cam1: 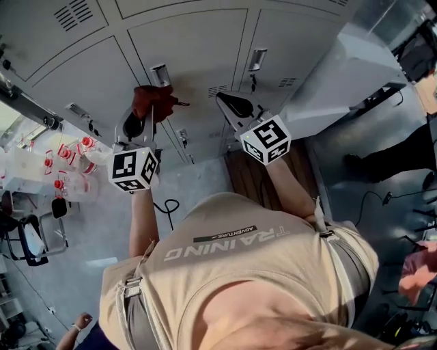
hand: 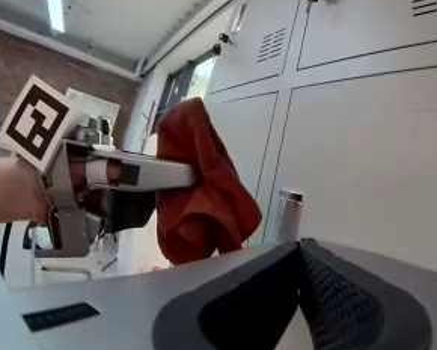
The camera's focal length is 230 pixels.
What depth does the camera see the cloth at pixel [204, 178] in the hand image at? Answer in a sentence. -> The distance between the lens and the cloth at pixel [204, 178] in the hand image is 23.5 centimeters.
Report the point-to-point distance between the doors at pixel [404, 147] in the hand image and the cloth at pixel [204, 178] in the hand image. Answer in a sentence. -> In the real scene, the doors at pixel [404, 147] in the hand image and the cloth at pixel [204, 178] in the hand image are separated by 19.7 centimeters, point to point.
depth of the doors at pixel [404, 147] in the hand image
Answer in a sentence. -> The range from the camera to the doors at pixel [404, 147] in the hand image is 16.0 centimeters.
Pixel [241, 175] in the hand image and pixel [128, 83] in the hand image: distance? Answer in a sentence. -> Taking depth into account, pixel [241, 175] in the hand image and pixel [128, 83] in the hand image are 454.3 centimeters apart.
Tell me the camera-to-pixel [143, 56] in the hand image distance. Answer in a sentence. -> Along the camera's viewing axis, pixel [143, 56] in the hand image is 399.3 centimeters out.
